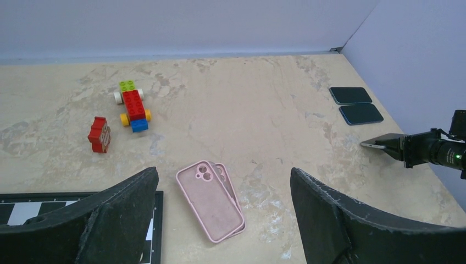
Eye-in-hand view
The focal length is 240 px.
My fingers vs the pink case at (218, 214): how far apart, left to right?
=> 26 mm left
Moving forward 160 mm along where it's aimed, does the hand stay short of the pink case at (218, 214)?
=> no
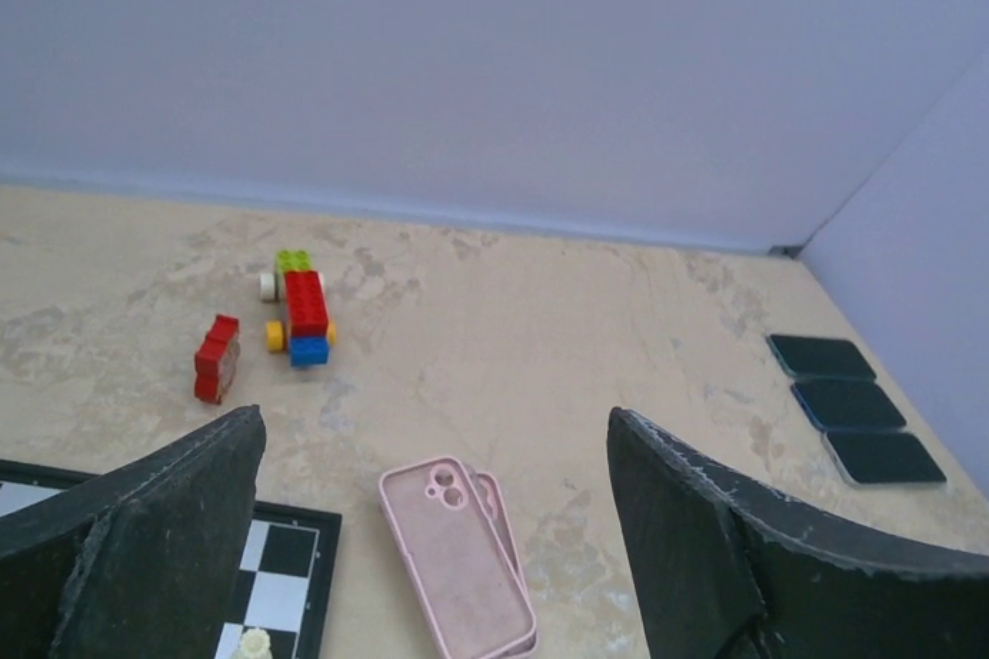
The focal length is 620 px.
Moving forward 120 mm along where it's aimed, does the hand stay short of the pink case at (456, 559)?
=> no
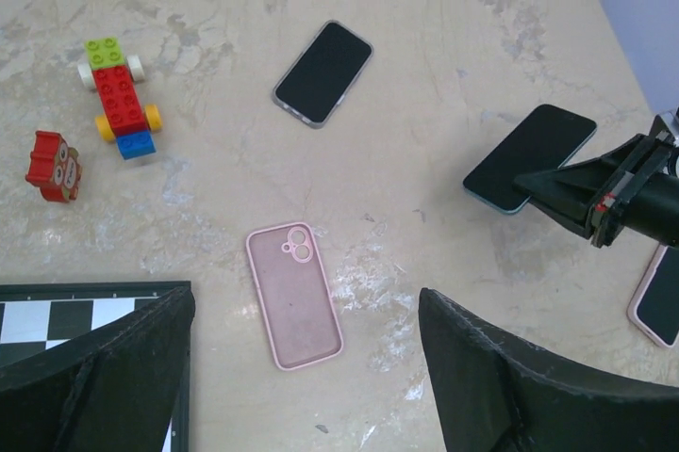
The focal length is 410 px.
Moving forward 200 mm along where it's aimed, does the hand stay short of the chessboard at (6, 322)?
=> no
